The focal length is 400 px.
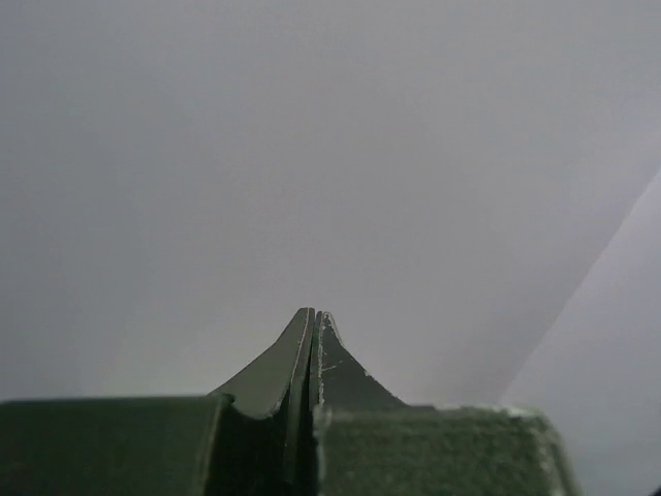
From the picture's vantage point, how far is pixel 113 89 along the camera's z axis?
39.8 centimetres

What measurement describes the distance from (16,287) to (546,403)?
1050mm

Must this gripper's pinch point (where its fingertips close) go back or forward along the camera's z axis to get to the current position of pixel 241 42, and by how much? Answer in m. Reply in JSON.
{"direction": "forward", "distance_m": 0.271}

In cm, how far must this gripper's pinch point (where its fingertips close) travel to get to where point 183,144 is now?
37.2

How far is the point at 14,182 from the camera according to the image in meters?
0.41

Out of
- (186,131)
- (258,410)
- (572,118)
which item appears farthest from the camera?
(572,118)

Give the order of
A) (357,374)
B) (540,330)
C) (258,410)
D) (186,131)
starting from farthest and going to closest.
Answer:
(540,330) → (186,131) → (357,374) → (258,410)

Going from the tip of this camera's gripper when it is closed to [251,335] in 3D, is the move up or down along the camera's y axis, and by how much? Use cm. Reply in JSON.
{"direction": "down", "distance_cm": 10.7}

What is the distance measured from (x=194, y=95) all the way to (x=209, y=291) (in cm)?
26.1

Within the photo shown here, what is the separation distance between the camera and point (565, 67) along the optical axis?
0.59 metres

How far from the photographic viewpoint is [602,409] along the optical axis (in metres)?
0.85

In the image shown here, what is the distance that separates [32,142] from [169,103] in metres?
0.14

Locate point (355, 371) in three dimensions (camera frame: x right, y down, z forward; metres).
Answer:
(0.004, 0.027, 0.090)

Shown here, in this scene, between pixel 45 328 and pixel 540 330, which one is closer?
pixel 45 328

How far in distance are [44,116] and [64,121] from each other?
0.02m

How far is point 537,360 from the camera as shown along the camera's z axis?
0.99 meters

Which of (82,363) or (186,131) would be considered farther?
(82,363)

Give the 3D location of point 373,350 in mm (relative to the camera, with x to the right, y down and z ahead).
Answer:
(68, 188, 763)

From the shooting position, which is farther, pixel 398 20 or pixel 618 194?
pixel 618 194

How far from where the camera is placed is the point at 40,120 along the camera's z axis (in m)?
0.39

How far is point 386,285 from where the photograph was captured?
2.249ft

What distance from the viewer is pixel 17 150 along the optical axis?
39.6 cm

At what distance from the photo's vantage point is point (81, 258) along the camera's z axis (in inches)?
18.64

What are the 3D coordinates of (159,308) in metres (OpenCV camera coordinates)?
(-0.243, 0.078, 0.547)

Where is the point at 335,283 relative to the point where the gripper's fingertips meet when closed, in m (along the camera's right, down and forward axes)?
(0.005, 0.027, 0.491)

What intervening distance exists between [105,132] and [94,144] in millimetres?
17

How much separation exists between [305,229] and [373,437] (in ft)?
1.77
